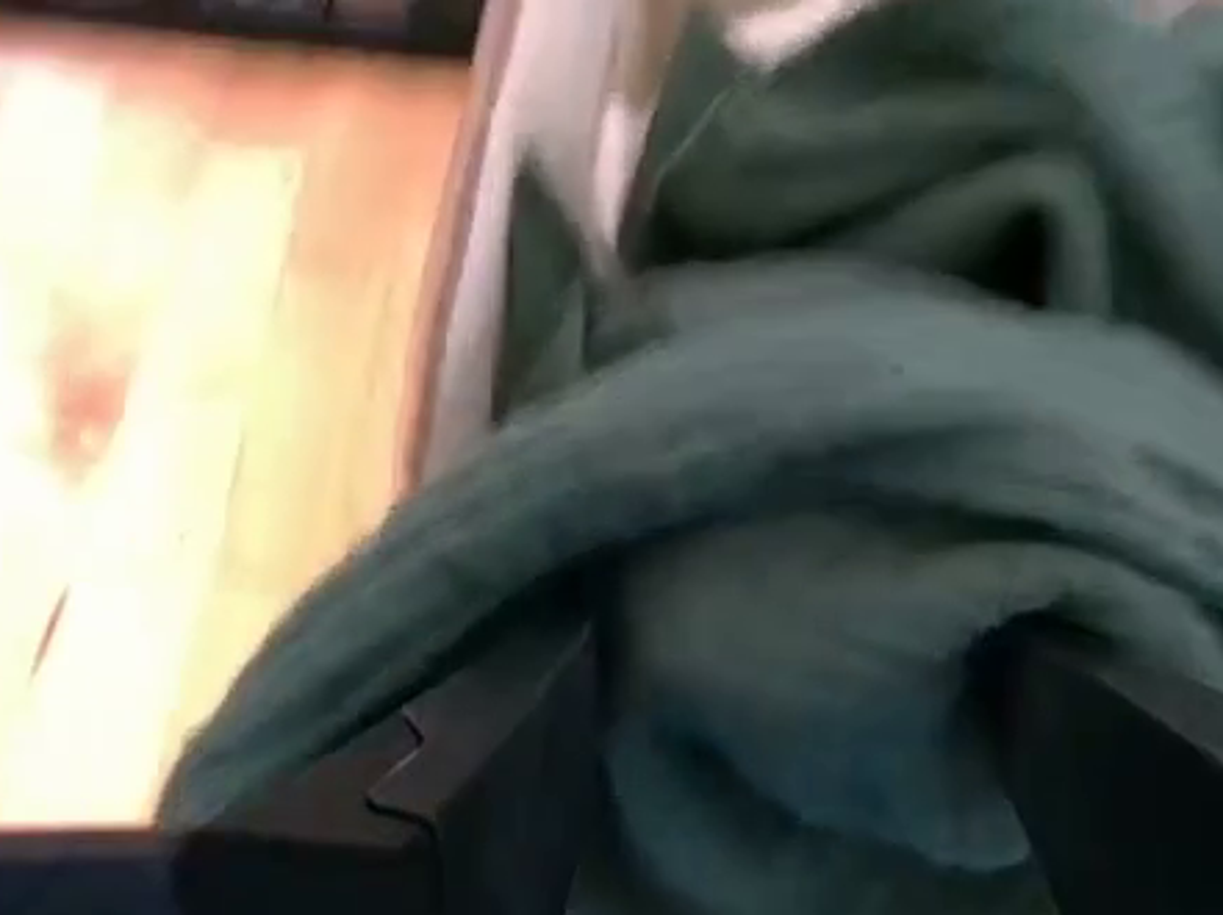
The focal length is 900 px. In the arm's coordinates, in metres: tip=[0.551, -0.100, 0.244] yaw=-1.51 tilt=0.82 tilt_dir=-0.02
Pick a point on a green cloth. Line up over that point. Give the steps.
Green cloth: pixel (827, 555)
Going straight down, the gripper lands at: (796, 651)
Offset right in the picture: about 0.000 m
Offset up in the picture: about 0.006 m
Picture right, in the arm's axes = (cos(yaw), sin(yaw)) = (cos(-1.51), sin(-1.51)) = (0.061, -0.998)
Picture up, in the arm's axes = (-sin(yaw), cos(yaw)) = (0.998, 0.061)
Move = offset right * picture right + offset up * picture up = 0.000 * (0.061, -0.998) + 0.006 * (0.998, 0.061) = (0.006, 0.000) m
Goal = tip + move = (0.551, -0.100) + (0.006, 0.000) = (0.557, -0.100) m
Length of the move = sqrt(0.006^2 + 0.000^2) = 0.006 m
Lined up before the move (within 0.02 m)? 0.006 < 0.02, so yes
